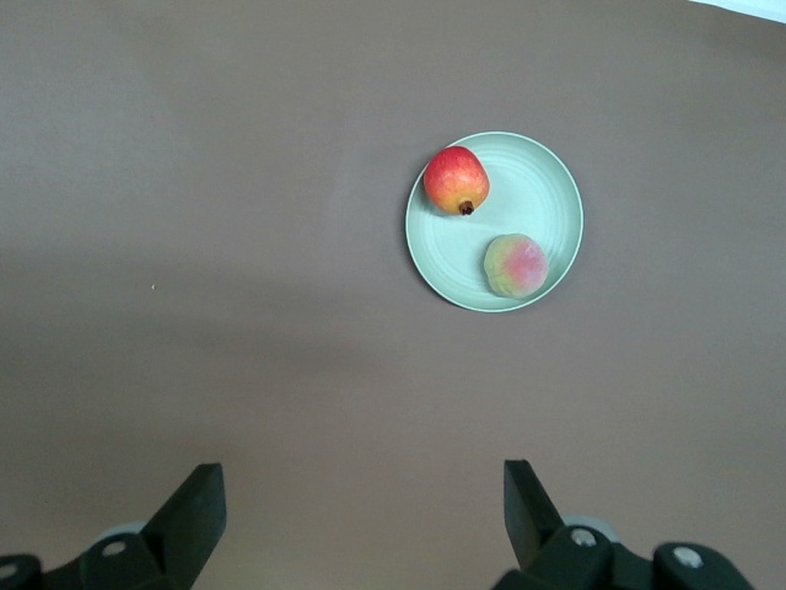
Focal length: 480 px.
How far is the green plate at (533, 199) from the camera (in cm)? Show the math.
Real span ≈ 22.8 cm
Edge pixels: (428, 283), (561, 162)
Span in the image = √((561 - 428)² + (283 - 162)²) = 180 px
Depth = focal length · real span / span in the image = 480 · 22.8 / 180 = 60.8 cm
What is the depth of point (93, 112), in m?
0.591
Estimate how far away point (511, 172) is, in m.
0.608
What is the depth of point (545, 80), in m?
0.598
